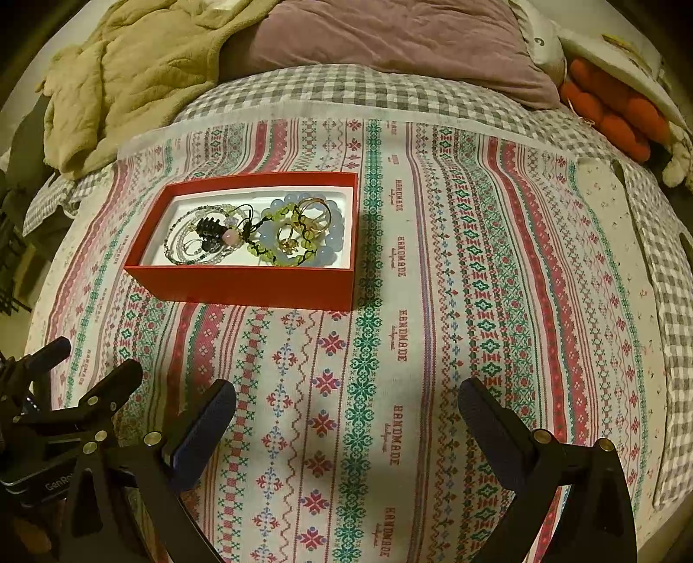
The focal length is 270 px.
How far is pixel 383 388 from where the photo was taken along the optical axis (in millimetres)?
171

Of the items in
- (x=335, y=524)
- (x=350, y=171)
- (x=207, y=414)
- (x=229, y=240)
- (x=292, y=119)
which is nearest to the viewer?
(x=207, y=414)

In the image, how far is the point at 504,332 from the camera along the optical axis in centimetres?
18.3

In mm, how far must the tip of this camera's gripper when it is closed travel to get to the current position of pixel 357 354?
53

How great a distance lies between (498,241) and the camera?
220 millimetres

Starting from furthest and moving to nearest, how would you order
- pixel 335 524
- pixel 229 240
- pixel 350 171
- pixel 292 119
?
pixel 292 119 > pixel 350 171 > pixel 229 240 > pixel 335 524

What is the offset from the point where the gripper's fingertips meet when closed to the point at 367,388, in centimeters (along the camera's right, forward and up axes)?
(1.2, 4.2, -1.9)

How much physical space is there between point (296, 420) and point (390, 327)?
9.3cm

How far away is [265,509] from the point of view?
0.134 metres

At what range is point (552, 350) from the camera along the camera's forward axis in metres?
0.175

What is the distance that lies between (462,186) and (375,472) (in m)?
0.275

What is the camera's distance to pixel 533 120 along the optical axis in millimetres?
313

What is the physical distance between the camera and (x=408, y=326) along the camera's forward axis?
19.0 centimetres

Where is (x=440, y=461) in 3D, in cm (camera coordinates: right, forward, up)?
(6.2, 14.8, -10.3)

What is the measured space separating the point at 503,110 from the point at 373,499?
0.547 metres

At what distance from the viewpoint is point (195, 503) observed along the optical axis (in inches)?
5.12

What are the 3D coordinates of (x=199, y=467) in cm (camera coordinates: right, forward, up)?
(-4.8, 6.5, -5.3)

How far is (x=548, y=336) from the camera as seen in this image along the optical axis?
0.180m

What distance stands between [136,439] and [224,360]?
113 mm

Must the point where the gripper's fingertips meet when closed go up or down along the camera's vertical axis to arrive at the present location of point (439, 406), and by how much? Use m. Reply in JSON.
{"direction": "down", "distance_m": 0.031}

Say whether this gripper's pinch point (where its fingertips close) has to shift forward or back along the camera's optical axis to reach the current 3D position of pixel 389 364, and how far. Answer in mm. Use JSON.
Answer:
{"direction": "forward", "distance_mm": 48}

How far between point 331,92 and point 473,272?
0.322 m

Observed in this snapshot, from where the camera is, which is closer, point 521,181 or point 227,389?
point 227,389

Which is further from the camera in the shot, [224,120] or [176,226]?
[224,120]

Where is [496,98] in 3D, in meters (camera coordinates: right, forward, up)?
(0.286, 0.337, 0.399)

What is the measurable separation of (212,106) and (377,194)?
0.333 metres

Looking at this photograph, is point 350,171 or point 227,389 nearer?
point 227,389
